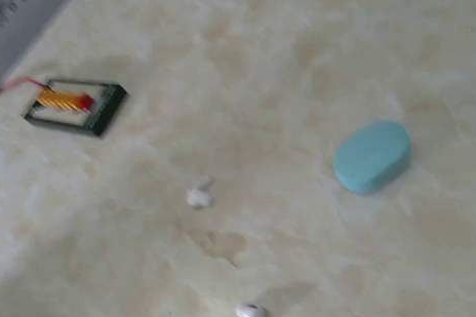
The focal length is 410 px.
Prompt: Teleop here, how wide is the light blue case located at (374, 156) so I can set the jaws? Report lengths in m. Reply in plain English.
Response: Edge to edge, the light blue case located at (374, 156) spans 0.059 metres.

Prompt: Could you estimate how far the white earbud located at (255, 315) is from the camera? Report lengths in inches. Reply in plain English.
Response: Along the camera's viewing axis, the white earbud located at (255, 315) is 11.4 inches out.

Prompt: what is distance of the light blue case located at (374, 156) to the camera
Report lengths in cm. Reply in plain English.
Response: The distance between the lens and the light blue case located at (374, 156) is 29.3 centimetres.

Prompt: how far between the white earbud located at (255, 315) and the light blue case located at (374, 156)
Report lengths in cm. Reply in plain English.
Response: The direct distance between the white earbud located at (255, 315) and the light blue case located at (374, 156) works out to 14.3 centimetres.

